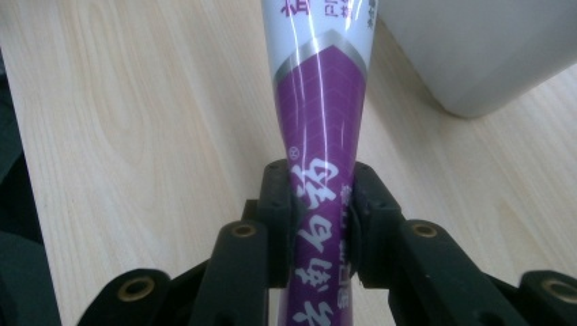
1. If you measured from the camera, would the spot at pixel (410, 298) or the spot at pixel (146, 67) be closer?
The spot at pixel (410, 298)
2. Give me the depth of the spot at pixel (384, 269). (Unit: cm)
Roughly 7.6cm
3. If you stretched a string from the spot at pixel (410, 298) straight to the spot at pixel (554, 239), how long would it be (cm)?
Roughly 16.9cm
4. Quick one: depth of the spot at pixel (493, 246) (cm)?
Roughly 17.1cm
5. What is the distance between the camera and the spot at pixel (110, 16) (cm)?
Roughly 20.9cm
